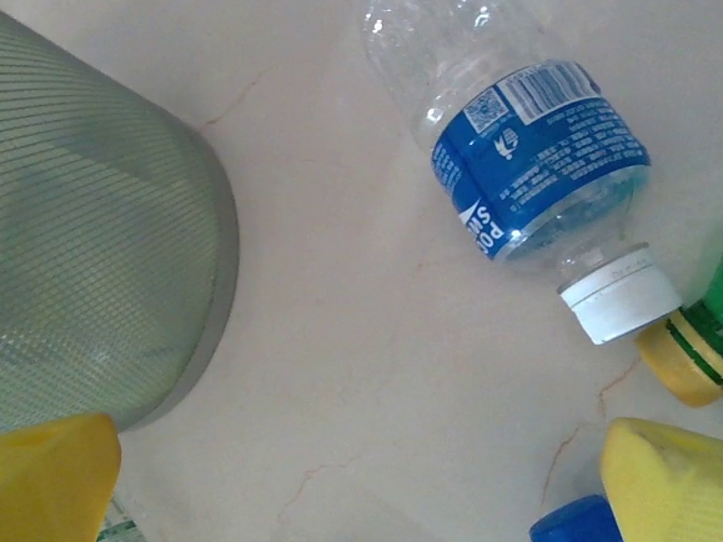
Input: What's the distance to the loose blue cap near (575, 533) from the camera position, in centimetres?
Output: Approximately 16.0 cm.
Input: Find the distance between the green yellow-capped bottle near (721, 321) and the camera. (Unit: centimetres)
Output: Somewhere near 15.5 cm.
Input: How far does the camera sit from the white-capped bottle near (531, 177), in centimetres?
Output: I'd estimate 15.1 cm.
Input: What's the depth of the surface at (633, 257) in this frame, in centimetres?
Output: The camera is 15.4 cm from the surface at (633, 257).
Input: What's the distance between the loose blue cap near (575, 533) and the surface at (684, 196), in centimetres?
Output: Close to 12.8 cm.
